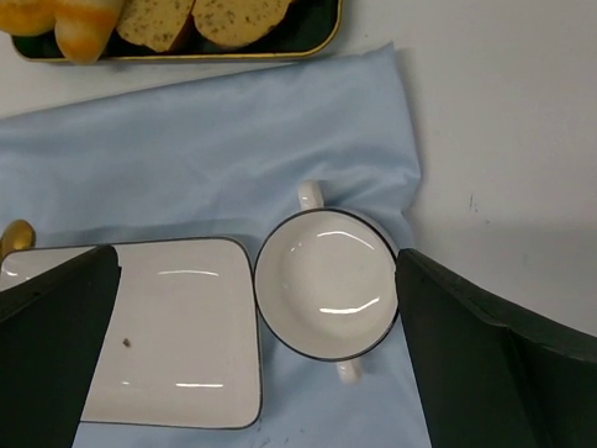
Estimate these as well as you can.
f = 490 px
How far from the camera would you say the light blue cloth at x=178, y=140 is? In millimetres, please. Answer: About 411mm
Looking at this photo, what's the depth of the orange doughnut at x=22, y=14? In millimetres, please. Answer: About 398mm
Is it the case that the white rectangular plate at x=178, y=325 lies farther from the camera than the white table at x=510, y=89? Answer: Yes
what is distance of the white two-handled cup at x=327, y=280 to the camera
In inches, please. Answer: About 14.8in
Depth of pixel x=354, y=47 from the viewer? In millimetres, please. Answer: About 379mm
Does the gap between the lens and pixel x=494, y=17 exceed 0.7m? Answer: No
